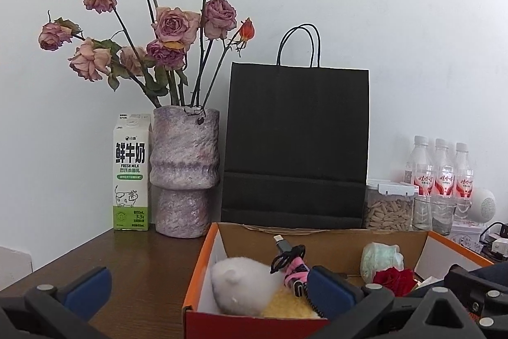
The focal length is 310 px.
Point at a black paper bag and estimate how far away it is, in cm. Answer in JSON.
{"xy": [295, 168], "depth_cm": 51.9}
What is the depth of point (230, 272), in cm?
26.4
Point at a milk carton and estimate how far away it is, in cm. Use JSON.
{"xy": [130, 183], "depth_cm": 59.2}
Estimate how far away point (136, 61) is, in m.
0.553
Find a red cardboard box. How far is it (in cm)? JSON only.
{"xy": [211, 332], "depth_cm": 18.3}
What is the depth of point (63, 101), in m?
0.706
